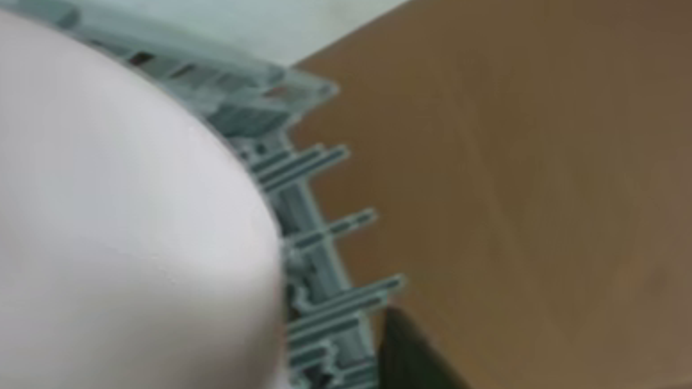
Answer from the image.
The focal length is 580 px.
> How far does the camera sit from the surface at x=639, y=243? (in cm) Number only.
51.4
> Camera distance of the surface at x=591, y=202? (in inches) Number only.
20.5
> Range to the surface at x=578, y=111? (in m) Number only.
0.518
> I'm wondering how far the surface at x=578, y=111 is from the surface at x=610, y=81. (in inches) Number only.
1.4
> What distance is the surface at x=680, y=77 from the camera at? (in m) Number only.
0.493
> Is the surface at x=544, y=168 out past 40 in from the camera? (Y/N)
N
